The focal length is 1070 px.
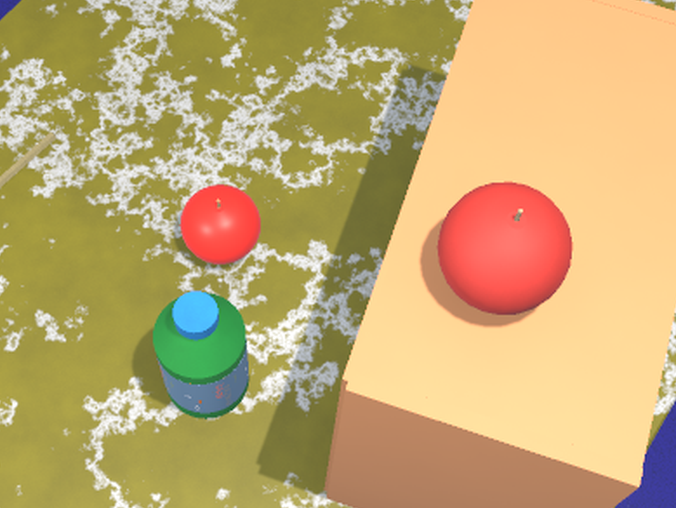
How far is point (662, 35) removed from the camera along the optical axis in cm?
68.6

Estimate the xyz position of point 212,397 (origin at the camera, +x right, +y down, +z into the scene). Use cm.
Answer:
(-9.1, 10.4, 77.9)

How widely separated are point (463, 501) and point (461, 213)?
0.223 m

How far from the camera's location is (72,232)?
886mm

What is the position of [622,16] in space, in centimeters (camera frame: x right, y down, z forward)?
(18.4, -15.3, 69.1)

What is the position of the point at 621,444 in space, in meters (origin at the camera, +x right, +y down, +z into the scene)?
(0.151, 0.101, 0.567)

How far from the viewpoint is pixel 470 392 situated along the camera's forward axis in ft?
1.887

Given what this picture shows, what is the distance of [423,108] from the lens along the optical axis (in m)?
0.956

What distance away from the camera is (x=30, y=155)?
90.8 centimetres

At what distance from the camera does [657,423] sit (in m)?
0.839

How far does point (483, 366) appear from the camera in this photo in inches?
22.91

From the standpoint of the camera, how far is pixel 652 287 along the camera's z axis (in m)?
0.608

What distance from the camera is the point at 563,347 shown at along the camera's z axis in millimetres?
589
